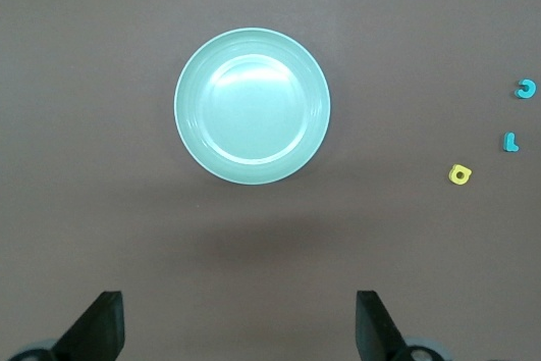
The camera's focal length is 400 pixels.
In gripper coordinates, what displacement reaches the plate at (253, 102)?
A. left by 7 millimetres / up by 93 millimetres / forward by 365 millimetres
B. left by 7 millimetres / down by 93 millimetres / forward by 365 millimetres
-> A. left by 7 millimetres / up by 93 millimetres / forward by 365 millimetres
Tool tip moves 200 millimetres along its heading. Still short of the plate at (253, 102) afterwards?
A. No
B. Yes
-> B. Yes
